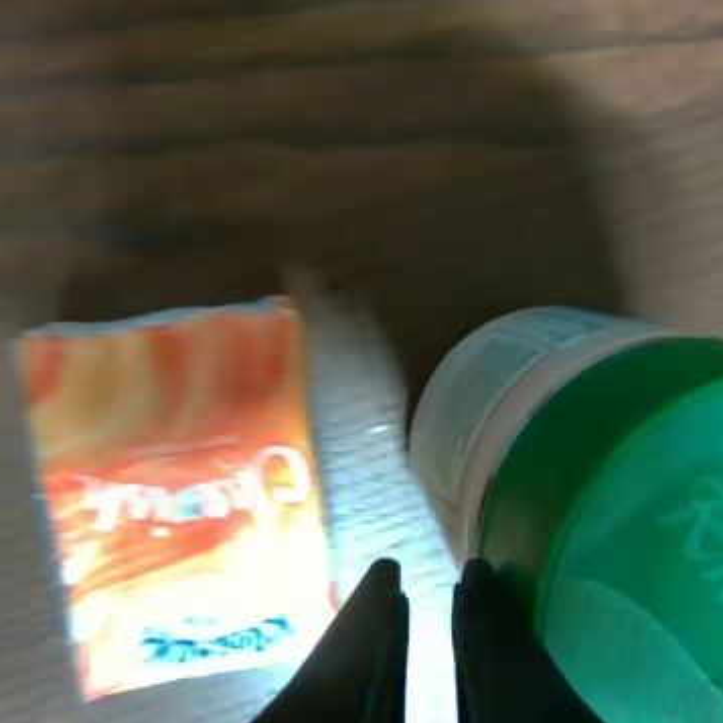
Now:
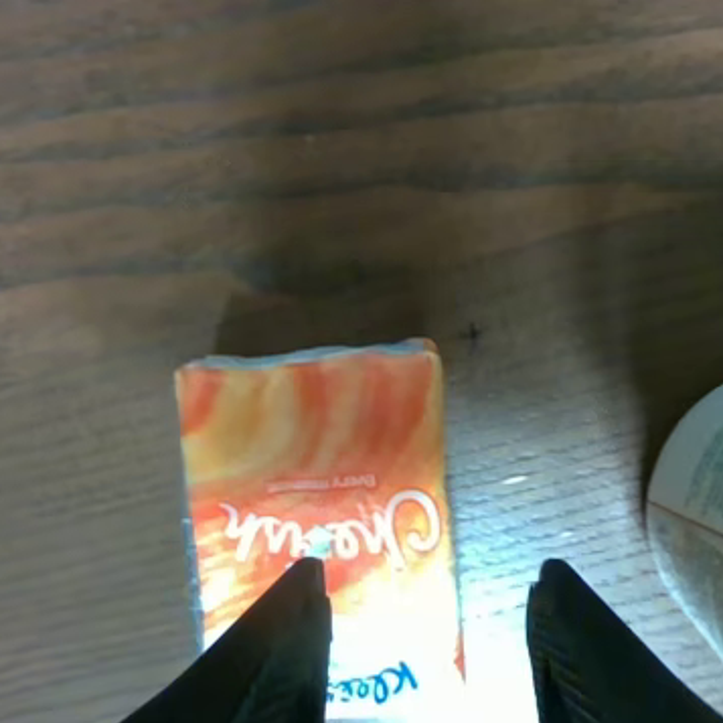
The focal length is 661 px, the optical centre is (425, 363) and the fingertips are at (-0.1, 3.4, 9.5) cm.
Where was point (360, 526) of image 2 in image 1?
[228, 485]
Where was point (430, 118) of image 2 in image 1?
[282, 69]
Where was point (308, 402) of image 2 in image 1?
[165, 365]
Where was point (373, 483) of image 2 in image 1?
[238, 441]
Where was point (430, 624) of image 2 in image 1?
[300, 574]
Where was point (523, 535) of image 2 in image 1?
[389, 480]
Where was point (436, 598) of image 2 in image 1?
[306, 548]
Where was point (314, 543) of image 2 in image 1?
[182, 506]
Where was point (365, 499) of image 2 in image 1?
[230, 458]
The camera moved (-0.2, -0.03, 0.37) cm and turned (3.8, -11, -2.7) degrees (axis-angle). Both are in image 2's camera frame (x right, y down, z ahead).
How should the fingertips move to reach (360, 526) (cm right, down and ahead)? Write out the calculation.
Match in image 1: (228, 485)
Lens distortion: small
Without the rotation = (228, 485) rotated by (-3.8, 11, 2.7) degrees = (352, 519)
Disparity in x = 352 - 360 = -8 px, too small to triangulate
Depth by eye ≈ 12.3 cm
Right of the camera = (x - centre x) * depth / focal length = (360 - 425) * 12.3 / 661 = -1.2 cm
Down from the camera = (y - centre y) * depth / focal length = (526 - 363) * 12.3 / 661 = 3.0 cm
From the fingertips = (right, down, depth) - fingertips = (-1.2, 3.0, 12.3) - (-0.1, 3.4, 9.5) = (-1.1, -0.4, 2.8) cm
Is that point where the fingertips would close? no
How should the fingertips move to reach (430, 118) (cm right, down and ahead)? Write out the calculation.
Match in image 1: (282, 69)
Lens distortion: small
Without the rotation = (282, 69) rotated by (-3.8, 11, 2.7) degrees = (425, 122)
Disparity in x = 425 - 430 = -5 px, too small to triangulate
Depth by eye ≈ 14.4 cm
Right of the camera = (x - centre x) * depth / focal length = (430 - 425) * 14.4 / 661 = 0.1 cm
Down from the camera = (y - centre y) * depth / focal length = (118 - 363) * 14.4 / 661 = -5.3 cm
From the fingertips = (right, down, depth) - fingertips = (0.1, -5.3, 14.4) - (-0.1, 3.4, 9.5) = (0.2, -8.7, 4.9) cm
Is that point where the fingertips would close? no
